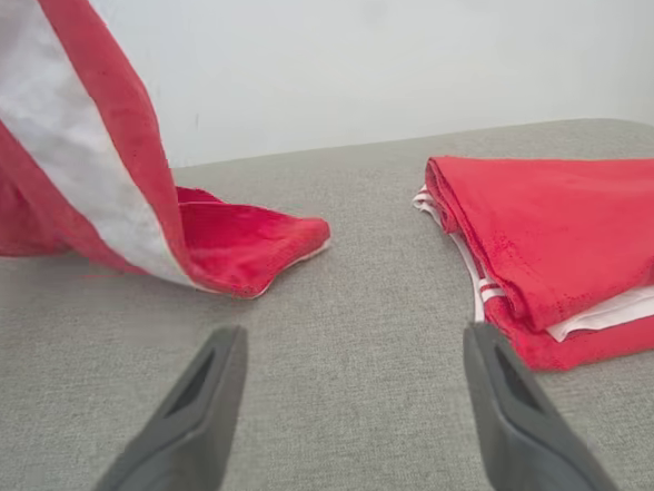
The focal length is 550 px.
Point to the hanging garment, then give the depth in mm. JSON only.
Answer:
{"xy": [17, 105], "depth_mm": 227}

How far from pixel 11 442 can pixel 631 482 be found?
0.853 ft

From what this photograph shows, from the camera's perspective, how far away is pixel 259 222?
336mm

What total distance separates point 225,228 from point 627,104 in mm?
588

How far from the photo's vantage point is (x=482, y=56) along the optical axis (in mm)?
662

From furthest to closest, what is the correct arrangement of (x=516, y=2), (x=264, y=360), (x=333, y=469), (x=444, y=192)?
1. (x=516, y=2)
2. (x=444, y=192)
3. (x=264, y=360)
4. (x=333, y=469)

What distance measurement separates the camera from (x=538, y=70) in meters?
0.669

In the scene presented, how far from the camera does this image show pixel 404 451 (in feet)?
0.690

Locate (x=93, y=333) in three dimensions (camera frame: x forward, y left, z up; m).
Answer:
(0.293, 0.122, -0.047)

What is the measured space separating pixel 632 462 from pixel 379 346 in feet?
0.395

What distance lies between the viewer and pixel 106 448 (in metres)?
0.230

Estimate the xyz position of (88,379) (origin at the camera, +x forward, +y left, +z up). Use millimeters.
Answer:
(265, 115, -64)

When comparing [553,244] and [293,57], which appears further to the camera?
[293,57]

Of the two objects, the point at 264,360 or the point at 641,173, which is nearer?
the point at 264,360

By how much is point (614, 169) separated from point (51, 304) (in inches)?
13.88

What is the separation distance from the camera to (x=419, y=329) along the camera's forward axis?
0.875 feet

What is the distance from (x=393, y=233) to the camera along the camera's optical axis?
1.136 ft

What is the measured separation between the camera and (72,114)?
0.225 m
